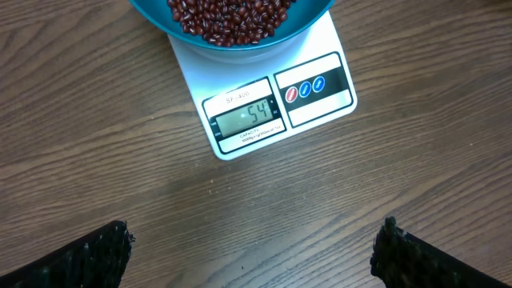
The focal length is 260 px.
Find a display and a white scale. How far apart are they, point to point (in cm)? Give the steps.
Display: pixel (253, 114), depth ≈ 25.0 cm
White scale: pixel (270, 91), depth ≈ 24.9 cm
Offset across the image ≈ 2.8 cm
Depth offset = 25.0 - 24.9 = 0.1 cm
Total distance = sqrt(offset across the image^2 + depth offset^2) = sqrt(2.8^2 + 0.1^2) = 2.8 cm
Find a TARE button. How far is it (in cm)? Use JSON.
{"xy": [318, 83], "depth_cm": 25.3}
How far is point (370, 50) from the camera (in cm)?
27.5
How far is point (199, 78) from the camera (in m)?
0.24
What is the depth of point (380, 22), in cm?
27.5
